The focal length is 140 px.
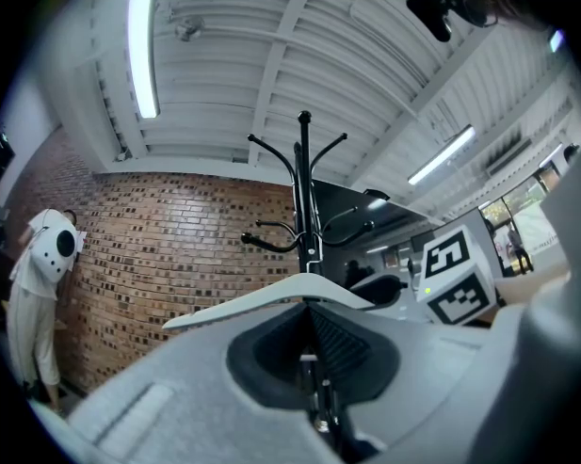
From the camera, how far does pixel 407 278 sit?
15.2cm

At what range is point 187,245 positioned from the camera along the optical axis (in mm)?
1008

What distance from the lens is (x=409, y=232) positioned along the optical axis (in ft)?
2.13

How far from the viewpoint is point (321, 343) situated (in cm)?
7.9

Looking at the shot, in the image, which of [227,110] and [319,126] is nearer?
[227,110]

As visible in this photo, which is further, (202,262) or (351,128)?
(351,128)

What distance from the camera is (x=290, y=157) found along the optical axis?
5.549ft

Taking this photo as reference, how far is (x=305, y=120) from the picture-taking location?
0.18 meters

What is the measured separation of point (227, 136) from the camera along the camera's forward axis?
1.37 meters

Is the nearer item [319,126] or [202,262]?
[202,262]

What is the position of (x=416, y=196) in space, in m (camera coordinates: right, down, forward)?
(2.553, -0.748, 2.234)

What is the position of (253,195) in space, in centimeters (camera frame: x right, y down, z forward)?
(-37.0, -36.9, 138.7)

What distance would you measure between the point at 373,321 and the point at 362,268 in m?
0.41

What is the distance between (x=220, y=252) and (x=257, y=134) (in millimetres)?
1185

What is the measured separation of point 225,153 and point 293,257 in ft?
4.91

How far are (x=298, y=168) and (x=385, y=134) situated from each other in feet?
5.76

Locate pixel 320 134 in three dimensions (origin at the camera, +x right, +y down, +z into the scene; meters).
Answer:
(0.328, -1.118, 1.407)

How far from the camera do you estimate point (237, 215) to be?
1.25 m

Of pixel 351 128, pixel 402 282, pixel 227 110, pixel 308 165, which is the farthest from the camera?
pixel 351 128

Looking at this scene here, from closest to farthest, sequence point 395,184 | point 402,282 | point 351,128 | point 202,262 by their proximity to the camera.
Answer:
point 402,282 → point 202,262 → point 351,128 → point 395,184

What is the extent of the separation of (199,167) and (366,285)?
1.78m

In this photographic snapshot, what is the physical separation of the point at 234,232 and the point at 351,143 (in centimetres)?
168.9

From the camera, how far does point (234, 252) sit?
1.10 meters
